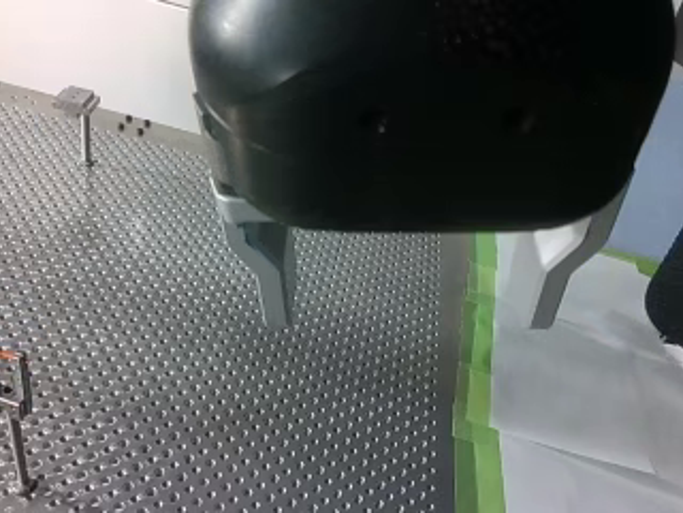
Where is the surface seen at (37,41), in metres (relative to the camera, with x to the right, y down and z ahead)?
(-0.660, -0.466, 1.442)

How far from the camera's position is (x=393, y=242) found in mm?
948

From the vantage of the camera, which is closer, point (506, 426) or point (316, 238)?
point (506, 426)

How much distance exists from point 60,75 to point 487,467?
1273 millimetres

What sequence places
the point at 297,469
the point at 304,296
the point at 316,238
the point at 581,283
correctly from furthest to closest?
1. the point at 581,283
2. the point at 316,238
3. the point at 304,296
4. the point at 297,469

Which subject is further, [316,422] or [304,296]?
[304,296]

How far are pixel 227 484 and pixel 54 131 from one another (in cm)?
63.7

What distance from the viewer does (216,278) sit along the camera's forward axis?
2.628 ft

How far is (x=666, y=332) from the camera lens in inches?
36.27

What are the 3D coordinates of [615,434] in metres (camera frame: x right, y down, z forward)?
(0.316, 0.205, 0.740)

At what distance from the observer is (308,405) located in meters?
0.677

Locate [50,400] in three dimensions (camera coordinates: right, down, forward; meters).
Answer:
(-0.273, 0.135, 0.615)

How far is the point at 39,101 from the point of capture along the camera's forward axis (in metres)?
1.030

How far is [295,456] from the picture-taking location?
0.625 metres

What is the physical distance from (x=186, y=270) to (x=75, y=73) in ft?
2.843

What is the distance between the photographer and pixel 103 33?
4.520ft

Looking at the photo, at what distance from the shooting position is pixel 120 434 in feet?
1.977

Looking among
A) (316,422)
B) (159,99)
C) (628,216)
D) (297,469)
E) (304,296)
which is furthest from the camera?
(159,99)

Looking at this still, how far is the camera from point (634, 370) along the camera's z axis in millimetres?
842

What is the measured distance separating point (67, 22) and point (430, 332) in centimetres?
107.5

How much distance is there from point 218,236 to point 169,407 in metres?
0.289

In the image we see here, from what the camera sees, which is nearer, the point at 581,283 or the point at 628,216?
the point at 581,283

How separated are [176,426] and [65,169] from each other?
45.6 cm
